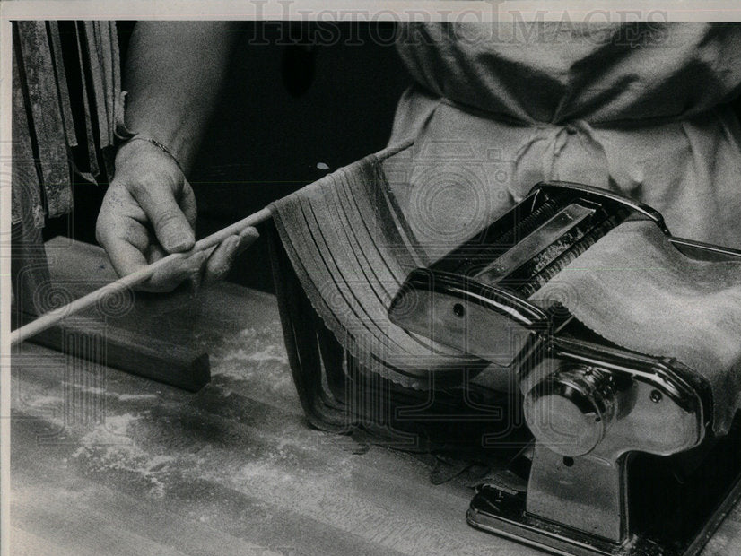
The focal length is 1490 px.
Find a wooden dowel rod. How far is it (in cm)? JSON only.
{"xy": [150, 269], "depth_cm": 128.0}
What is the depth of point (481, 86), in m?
1.364
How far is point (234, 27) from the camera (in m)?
1.303
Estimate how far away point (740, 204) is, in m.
1.378
